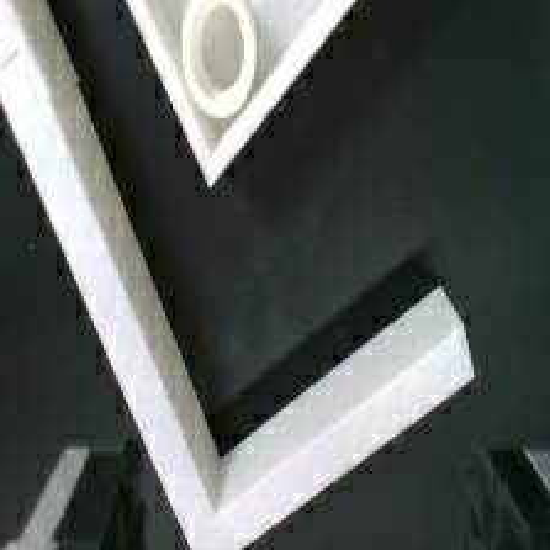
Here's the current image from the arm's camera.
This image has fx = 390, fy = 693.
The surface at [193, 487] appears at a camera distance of 228 mm.
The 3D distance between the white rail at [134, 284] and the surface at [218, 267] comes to 46 mm.
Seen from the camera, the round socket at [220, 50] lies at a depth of 201 mm.
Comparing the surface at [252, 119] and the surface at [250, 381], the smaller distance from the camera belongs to the surface at [252, 119].
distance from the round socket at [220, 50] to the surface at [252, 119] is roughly 36 mm
